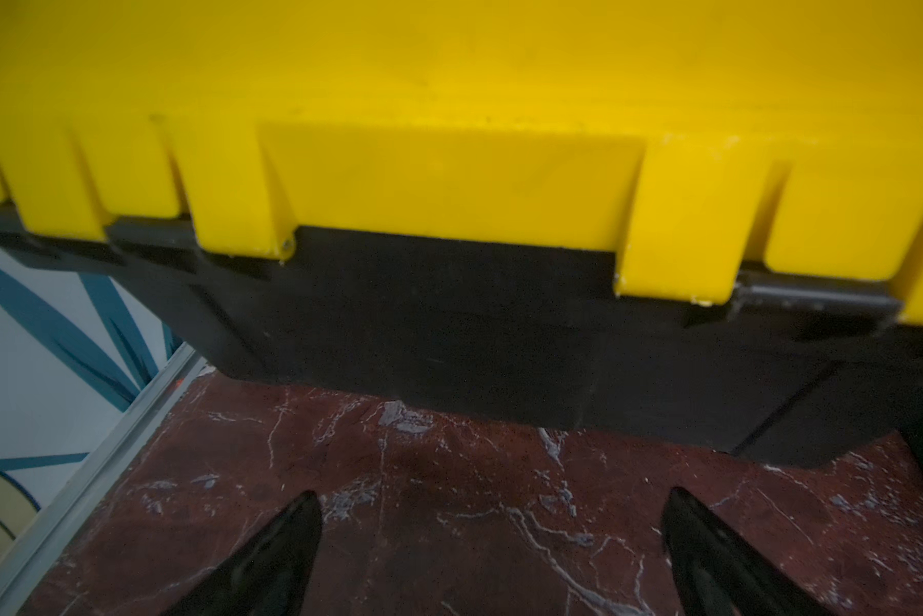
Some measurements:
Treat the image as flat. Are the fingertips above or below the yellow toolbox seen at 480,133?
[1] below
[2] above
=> [1] below
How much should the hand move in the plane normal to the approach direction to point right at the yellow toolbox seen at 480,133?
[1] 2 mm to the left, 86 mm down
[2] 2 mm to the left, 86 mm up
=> [2] 2 mm to the left, 86 mm up
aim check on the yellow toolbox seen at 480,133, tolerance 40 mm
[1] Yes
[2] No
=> [2] No
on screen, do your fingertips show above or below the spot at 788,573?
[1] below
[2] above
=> [2] above
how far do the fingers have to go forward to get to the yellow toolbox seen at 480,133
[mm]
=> 12 mm.
